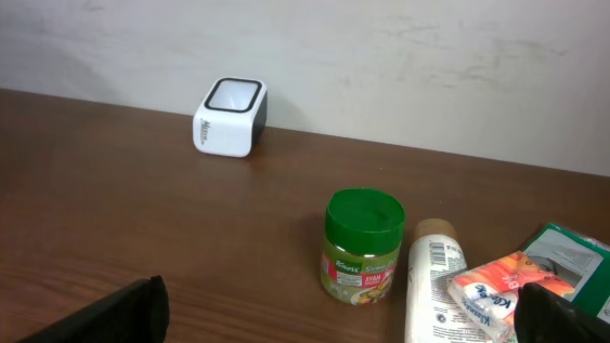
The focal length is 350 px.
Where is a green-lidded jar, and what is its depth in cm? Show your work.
Location: (365, 215)
Edges: (357, 304), (368, 188)
Span in the image = √((368 − 357)² + (304 − 188)²) = 117 px
Physical span ≈ 10.1 cm
Depth = focal length × physical span ÷ span in the image = 350 × 10.1 ÷ 117 = 30.2 cm
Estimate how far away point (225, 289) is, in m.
0.312
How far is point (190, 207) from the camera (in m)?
0.414
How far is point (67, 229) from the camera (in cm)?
36.4
